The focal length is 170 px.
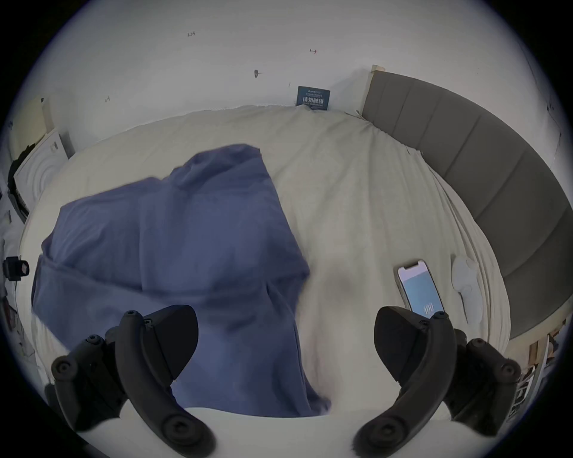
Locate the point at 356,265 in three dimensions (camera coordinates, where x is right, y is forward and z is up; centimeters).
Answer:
(9.5, 21.5, -5.0)

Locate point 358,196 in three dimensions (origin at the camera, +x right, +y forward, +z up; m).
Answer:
(0.131, 0.288, 0.059)

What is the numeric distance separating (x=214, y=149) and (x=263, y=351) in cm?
37.6

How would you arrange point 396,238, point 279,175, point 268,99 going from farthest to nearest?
point 268,99 > point 279,175 > point 396,238

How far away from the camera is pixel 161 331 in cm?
5.1

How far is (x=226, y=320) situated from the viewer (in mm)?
164

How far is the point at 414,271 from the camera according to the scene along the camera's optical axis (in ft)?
0.70

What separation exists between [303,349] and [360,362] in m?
0.07

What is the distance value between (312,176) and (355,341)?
27.4 cm

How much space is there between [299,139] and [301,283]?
35.4 cm

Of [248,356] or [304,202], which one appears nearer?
[248,356]

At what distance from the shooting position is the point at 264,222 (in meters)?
0.24

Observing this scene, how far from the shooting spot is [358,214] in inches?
10.41

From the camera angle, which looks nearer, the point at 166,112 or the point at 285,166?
the point at 285,166

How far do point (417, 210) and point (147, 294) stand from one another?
486mm

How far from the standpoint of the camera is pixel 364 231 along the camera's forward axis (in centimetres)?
24.7

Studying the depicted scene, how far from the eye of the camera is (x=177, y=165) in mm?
299

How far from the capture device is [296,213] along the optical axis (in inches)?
9.97

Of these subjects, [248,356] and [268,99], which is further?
[268,99]

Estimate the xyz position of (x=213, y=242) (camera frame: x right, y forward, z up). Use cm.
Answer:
(-9.8, 21.4, -1.7)

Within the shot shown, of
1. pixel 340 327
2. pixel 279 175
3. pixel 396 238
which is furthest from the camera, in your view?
pixel 279 175

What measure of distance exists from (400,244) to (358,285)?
0.375 feet

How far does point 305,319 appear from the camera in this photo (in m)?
0.17
